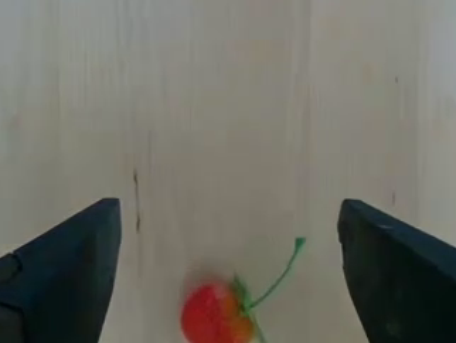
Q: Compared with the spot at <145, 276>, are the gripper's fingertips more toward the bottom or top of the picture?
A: The gripper's fingertips are nearer the top of the picture than the spot at <145, 276>.
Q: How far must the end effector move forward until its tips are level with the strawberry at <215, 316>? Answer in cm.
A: That'd be 3.8 cm.
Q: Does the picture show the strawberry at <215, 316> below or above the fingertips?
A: In the picture, the strawberry at <215, 316> is below the fingertips.
